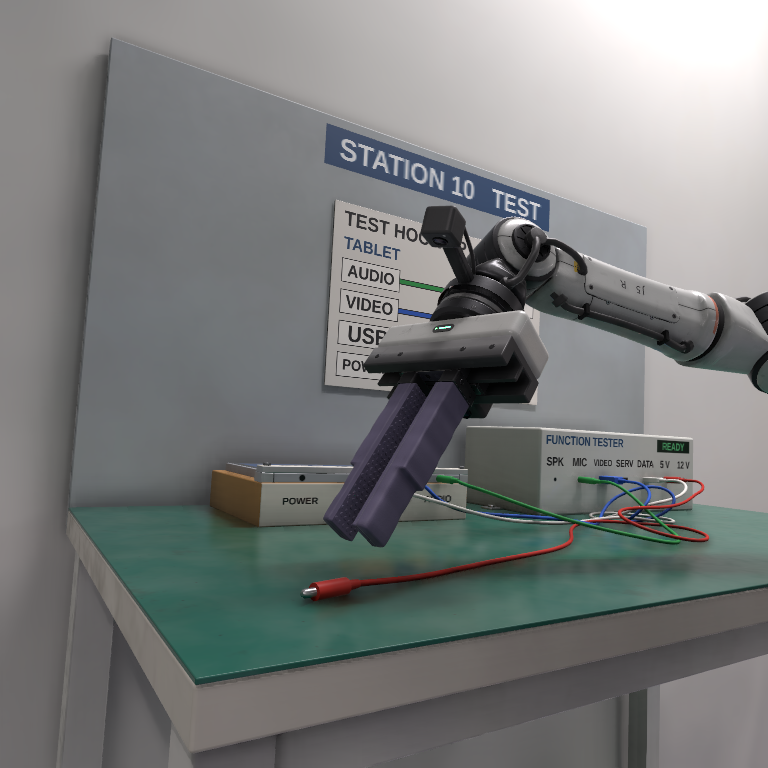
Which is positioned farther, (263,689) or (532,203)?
(532,203)

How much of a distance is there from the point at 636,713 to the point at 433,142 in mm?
1103

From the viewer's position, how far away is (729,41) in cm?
152.4

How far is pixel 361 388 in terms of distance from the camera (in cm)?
89.7

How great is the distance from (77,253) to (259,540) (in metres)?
0.424

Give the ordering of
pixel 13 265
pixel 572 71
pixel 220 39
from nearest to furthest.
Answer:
pixel 13 265
pixel 220 39
pixel 572 71

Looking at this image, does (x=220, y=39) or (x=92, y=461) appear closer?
(x=92, y=461)

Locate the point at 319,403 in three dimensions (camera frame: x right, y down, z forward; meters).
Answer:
(-0.091, 0.027, 0.863)

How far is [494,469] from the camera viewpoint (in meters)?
0.904

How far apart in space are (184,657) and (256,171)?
70.0cm

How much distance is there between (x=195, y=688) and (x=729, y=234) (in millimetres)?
1615

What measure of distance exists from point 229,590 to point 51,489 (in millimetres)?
430

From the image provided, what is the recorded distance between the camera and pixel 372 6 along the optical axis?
96.0cm

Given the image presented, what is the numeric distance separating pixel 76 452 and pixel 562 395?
804 millimetres

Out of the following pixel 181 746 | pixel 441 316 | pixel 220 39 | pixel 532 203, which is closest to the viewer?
pixel 181 746

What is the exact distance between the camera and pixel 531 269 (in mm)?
486

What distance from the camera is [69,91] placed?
2.380 ft

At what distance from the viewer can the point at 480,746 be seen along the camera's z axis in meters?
1.011

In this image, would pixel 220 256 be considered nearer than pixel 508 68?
Yes

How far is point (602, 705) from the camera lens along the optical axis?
3.846 feet

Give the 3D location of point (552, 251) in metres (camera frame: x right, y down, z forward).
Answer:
(0.138, -0.108, 0.502)

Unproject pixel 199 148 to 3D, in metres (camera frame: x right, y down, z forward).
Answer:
(-0.237, -0.303, 0.788)

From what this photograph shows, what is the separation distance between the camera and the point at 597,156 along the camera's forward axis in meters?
1.235
